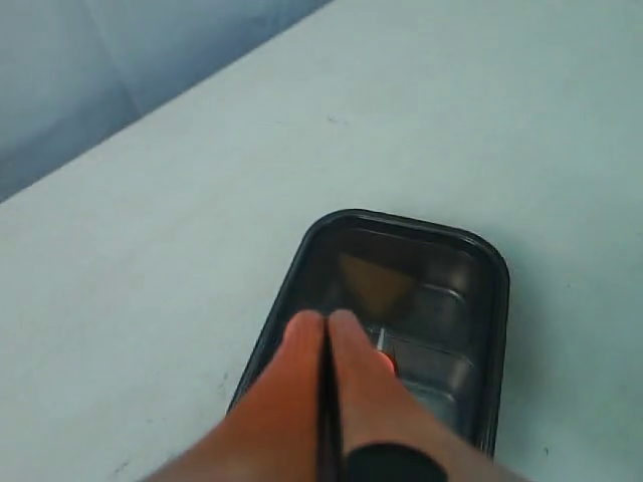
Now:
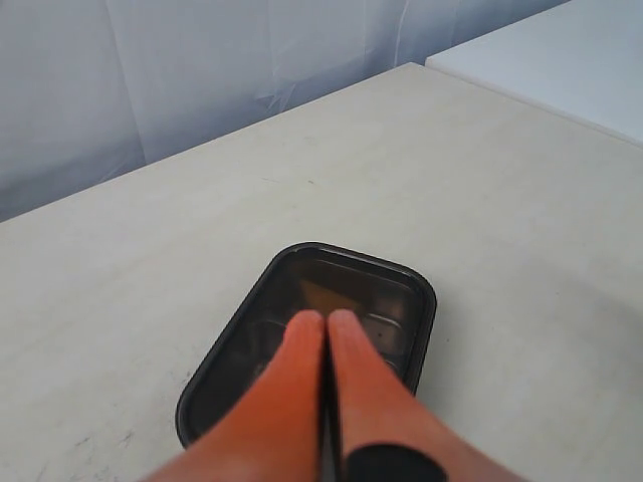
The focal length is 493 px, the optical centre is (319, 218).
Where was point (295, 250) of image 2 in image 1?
[329, 221]
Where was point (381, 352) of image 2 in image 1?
[441, 331]
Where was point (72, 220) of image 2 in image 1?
[66, 198]
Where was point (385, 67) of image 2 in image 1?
out of view
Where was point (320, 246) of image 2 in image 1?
[357, 213]
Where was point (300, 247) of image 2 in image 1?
[334, 217]
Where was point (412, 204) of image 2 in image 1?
[452, 135]
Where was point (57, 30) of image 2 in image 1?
out of view
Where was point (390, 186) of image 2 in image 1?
[423, 115]
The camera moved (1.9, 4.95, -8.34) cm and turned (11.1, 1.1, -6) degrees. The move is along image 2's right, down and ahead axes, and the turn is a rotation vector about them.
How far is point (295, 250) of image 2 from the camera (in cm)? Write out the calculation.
Same point in image 1: (329, 221)
Lens distortion: small
Without the rotation = (329, 221) rotated by (-11.1, -1.1, 6) degrees = (314, 318)
Parallax in y = 318 - 250 = 68 px
Pixels from centre = 318 - 218 = 100 px
Depth = (focal length * move down - pixels from centre * move ahead) / parallax = (493 * 4.95 - 100 * (-8.34)) / 68 = (2440.35 - (-834)) / 68 = 3274.35 / 68 = 48.2 cm
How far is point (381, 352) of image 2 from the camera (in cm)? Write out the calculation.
Same point in image 1: (441, 331)
Lens distortion: small
Without the rotation = (441, 331) rotated by (-11.1, -1.1, 6) degrees = (421, 450)
Parallax in y = 450 - 352 = 98 px
Pixels from centre = 450 - 218 = 232 px
Depth = (focal length * move down - pixels from centre * move ahead) / parallax = (493 * 4.95 - 232 * (-8.34)) / 98 = (2440.35 - (-1934.88)) / 98 = 4375.23 / 98 = 44.6 cm
